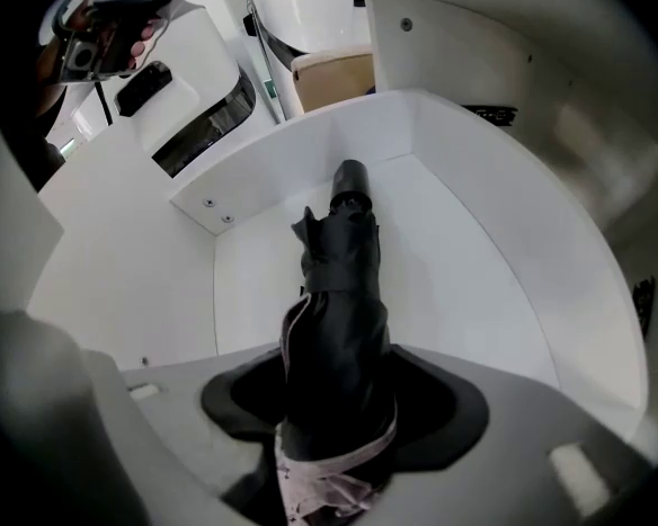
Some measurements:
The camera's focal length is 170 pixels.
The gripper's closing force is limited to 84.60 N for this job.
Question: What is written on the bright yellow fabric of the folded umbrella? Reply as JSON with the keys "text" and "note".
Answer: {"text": null, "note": "The umbrella's fabric is mainly black, not bright yellow, and no writing can be made out on it."}

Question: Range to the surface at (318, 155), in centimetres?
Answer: 15.8 centimeters

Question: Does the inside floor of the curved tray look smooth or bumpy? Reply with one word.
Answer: Smooth

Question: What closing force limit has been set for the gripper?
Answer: The gripper's closing force is limited to 84.60 N.

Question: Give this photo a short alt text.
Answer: Folded umbrella above a white tray

